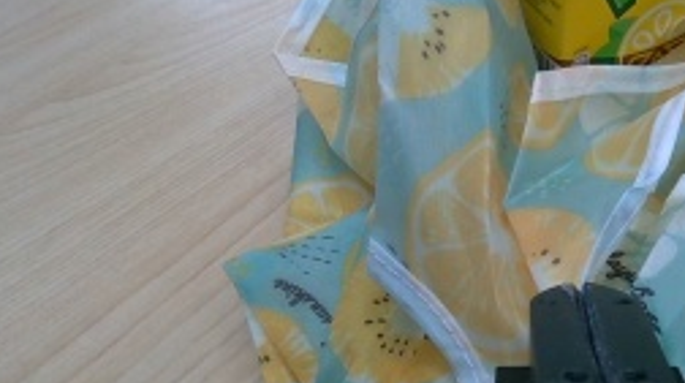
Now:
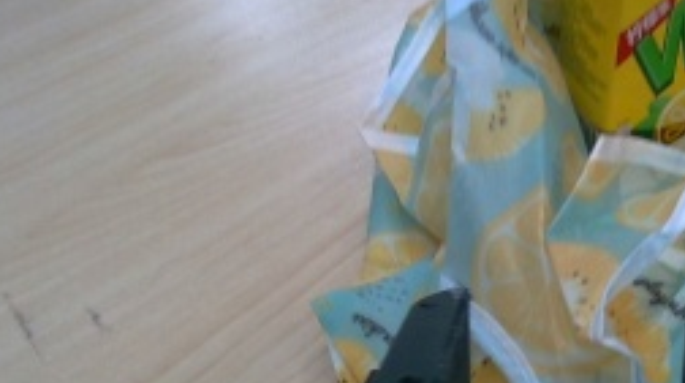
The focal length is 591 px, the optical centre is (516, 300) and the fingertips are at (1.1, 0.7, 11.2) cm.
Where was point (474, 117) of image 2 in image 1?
[404, 42]
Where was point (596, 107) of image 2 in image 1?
[550, 31]
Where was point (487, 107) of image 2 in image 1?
[421, 29]
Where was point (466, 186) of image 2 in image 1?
[396, 129]
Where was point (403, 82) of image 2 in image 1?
out of view
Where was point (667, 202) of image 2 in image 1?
[640, 136]
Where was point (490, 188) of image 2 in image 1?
[425, 133]
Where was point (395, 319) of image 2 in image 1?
[324, 284]
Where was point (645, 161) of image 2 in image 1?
[602, 88]
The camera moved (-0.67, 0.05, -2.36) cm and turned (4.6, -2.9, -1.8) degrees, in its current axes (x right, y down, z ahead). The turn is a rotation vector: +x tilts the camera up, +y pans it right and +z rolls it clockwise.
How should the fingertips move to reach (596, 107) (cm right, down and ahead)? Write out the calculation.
Match in image 1: (550, 31)
Lens distortion: small
With the camera's turn undone = (550, 31) rotated by (-4.6, 2.9, 1.8) degrees = (586, 87)
Disparity in y = 87 − 107 = -20 px
Pixels from centre = 87 − 300 = -213 px
Depth = (focal length × move down − pixels from centre × move ahead) / disparity = (591 × 0.05 − (-213) × (-2.36)) / (-20) = (29.55 − 502.68) / (-20) = -473.13 / (-20) = 23.7 cm
Right of the camera = (x − centre x) × depth / focal length = (596 − 516) × 23.7 / 591 = 3.2 cm
Down from the camera = (y − centre y) × depth / focal length = (107 − 300) × 23.7 / 591 = -7.7 cm
Offset = (right, down, depth) − fingertips = (3.2, -7.7, 23.7) − (1.1, 0.7, 11.2) = (2.1, -8.4, 12.5) cm
Between the fingers? no
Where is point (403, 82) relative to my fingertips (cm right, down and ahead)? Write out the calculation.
Match in image 1: out of view, so can't triangulate
Depth by eye ≈ 21.4 cm
Right of the camera = (x − centre x) × depth / focal length = (403 − 516) × 21.4 / 591 = -4.1 cm
Down from the camera = (y − centre y) × depth / focal length = (82 − 300) × 21.4 / 591 = -7.9 cm
Offset = (right, down, depth) − fingertips = (-4.1, -7.9, 21.4) − (1.1, 0.7, 11.2) = (-5.2, -8.6, 10.2) cm
Between the fingers? no
